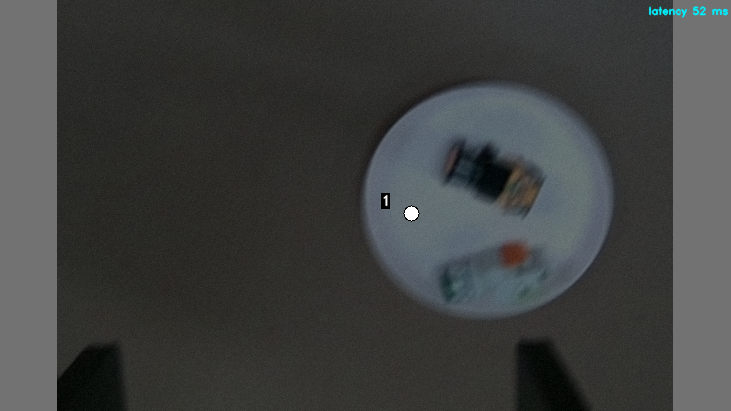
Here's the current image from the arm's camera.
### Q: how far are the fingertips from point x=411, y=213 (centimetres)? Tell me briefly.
The fingertips are 36.1 centimeters from point x=411, y=213.

